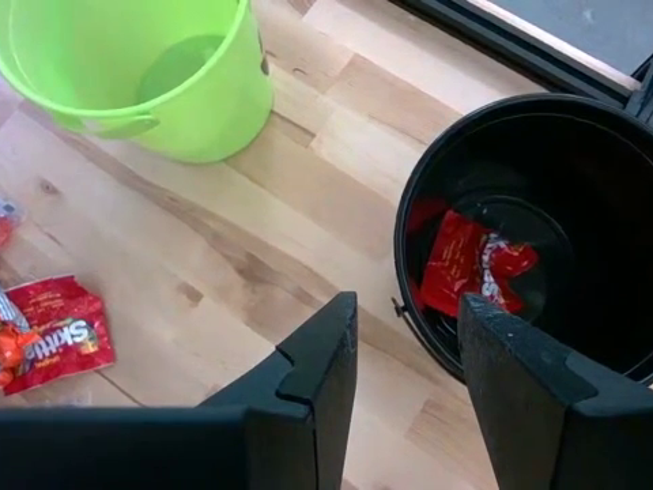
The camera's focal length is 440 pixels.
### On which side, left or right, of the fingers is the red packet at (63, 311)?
left

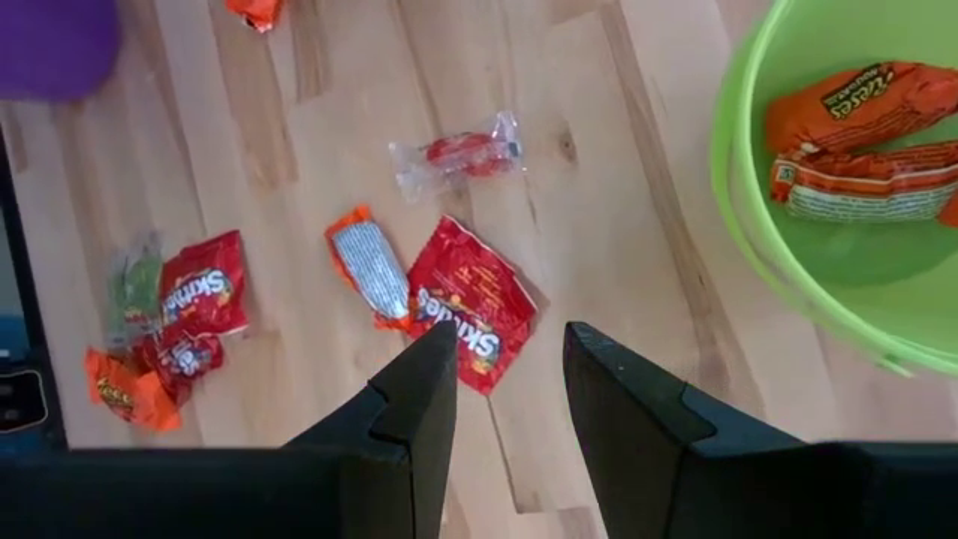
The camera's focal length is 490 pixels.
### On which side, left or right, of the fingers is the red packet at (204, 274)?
left

